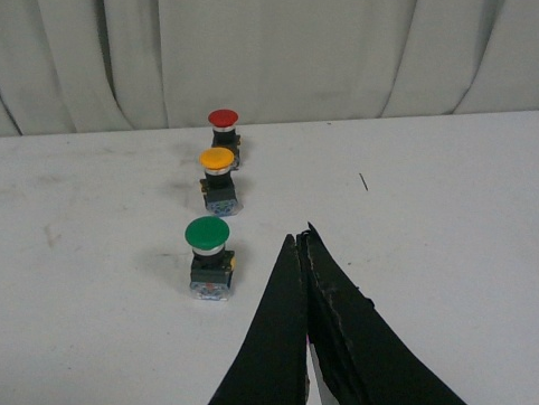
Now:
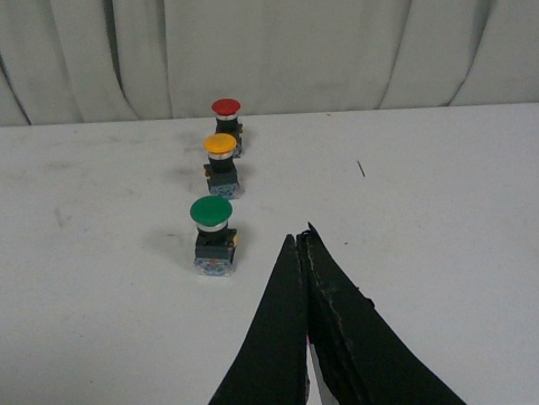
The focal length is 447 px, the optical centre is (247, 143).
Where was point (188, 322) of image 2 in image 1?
[183, 352]
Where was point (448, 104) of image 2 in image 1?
[453, 112]
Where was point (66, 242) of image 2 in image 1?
[56, 262]
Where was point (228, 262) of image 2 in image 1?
[225, 286]
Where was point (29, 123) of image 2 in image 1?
[20, 134]
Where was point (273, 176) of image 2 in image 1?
[272, 190]
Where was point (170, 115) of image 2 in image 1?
[166, 125]
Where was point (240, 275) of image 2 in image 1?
[238, 299]
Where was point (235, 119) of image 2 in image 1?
[232, 130]
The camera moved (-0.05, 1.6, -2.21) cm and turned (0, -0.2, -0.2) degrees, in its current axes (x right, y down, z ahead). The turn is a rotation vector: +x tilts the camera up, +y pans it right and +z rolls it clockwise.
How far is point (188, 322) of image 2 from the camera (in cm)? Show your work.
Match in image 1: (183, 352)
Lens distortion: small
With the camera's turn undone = (183, 352) rotated by (0, 0.2, 0.2) degrees = (184, 352)
Disparity in y = 352 - 322 = 30 px
Pixels from centre = 352 - 143 = 209 px
Depth = (focal length * move down - pixels from centre * move ahead) / disparity = (447 * 1.6 - 209 * (-2.21)) / 30 = (715.2 - (-461.89)) / 30 = 1177.09 / 30 = 39.2 cm
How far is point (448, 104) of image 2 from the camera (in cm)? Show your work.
Match in image 1: (453, 112)
Lens distortion: small
With the camera's turn undone = (453, 112) rotated by (0, 0.2, 0.2) degrees = (455, 113)
Disparity in y = 113 - 104 = 9 px, too small to triangulate
Estimated depth ~ 72.1 cm
